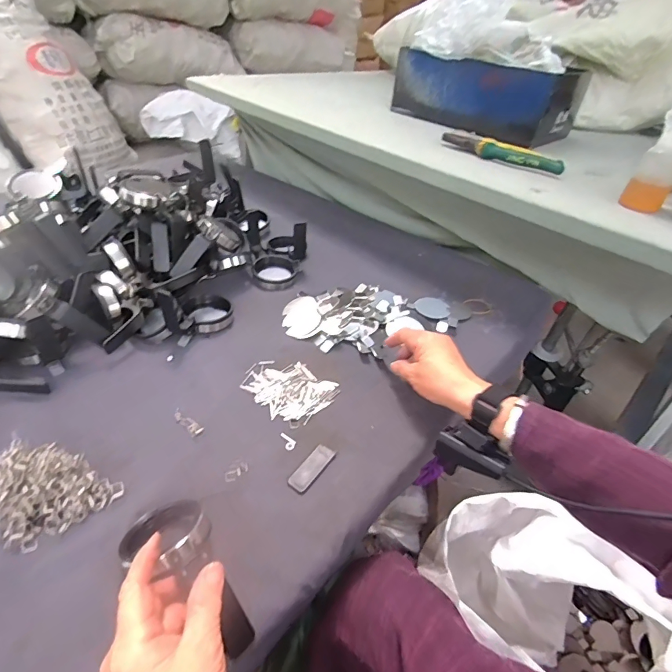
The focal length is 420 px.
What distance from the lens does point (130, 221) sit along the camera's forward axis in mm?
588

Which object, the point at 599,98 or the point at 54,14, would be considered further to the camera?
the point at 54,14

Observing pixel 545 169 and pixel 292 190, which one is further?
pixel 292 190

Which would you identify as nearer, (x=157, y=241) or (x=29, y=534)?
(x=29, y=534)

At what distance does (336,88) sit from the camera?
40.99 inches

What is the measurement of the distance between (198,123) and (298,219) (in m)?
1.811

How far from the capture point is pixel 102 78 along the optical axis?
7.480 feet

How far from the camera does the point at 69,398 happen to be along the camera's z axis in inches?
19.08

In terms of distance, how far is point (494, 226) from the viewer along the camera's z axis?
66.4cm

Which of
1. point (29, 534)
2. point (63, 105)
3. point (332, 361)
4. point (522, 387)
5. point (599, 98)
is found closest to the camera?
point (29, 534)

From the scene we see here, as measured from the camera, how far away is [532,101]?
2.343ft

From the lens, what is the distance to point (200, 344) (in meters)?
0.566

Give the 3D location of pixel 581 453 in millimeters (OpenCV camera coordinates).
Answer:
(209, 100, 358)

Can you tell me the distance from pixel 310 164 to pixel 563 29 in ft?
1.985

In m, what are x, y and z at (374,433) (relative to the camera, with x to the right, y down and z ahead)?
(0.043, 0.110, 0.475)

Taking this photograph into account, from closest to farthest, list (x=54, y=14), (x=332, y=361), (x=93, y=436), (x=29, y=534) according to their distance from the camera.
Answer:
(x=29, y=534), (x=93, y=436), (x=332, y=361), (x=54, y=14)

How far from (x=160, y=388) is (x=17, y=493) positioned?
17.2 cm

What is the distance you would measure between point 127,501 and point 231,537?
0.358 feet

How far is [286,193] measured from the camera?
1026 millimetres

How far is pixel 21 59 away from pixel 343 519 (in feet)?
7.337

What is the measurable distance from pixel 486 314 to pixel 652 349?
2.924 ft

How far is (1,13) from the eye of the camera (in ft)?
5.410

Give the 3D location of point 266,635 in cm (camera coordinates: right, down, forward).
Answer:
(-5.5, 23.8, 33.5)
